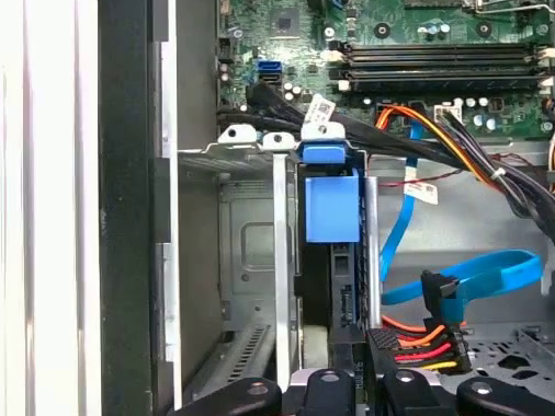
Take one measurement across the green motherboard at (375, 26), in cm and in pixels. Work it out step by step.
Real span ≈ 24.2 cm
Edge pixels: (219, 26), (551, 26)
Span in the image = 551 - 219 = 332 px
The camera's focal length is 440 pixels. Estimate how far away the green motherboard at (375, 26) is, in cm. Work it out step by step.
Distance = focal length * real span / span in the image = 440 * 24.2 / 332 = 32.1 cm
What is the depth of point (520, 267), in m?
0.180
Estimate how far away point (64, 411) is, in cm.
33.0
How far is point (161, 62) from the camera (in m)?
0.164
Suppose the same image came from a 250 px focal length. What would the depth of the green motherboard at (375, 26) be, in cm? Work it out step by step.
Distance = focal length * real span / span in the image = 250 * 24.2 / 332 = 18.2 cm
